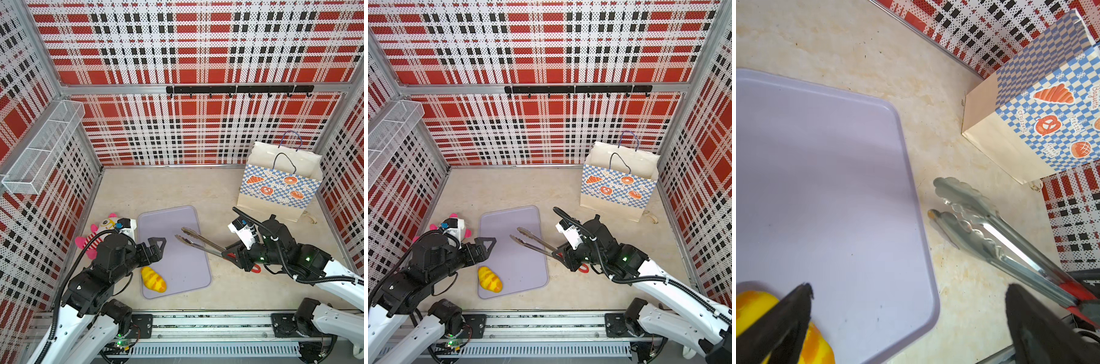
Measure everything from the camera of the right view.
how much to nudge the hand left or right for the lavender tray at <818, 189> Left by 12.3 centimeters.
